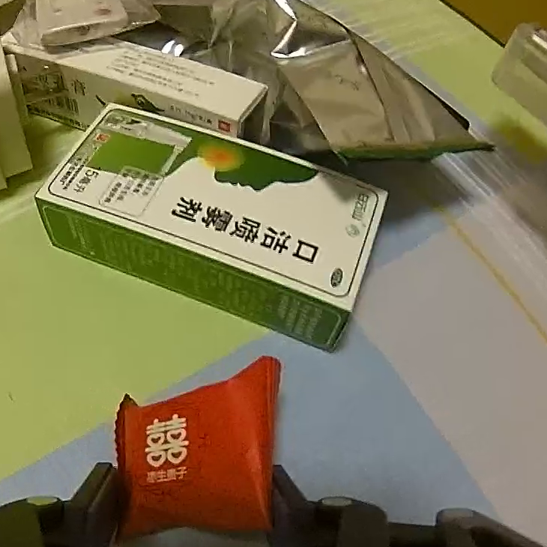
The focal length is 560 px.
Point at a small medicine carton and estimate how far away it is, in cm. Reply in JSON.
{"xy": [243, 228], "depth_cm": 17.9}
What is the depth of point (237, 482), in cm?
13.9
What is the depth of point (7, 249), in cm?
21.2
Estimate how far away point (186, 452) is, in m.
0.146
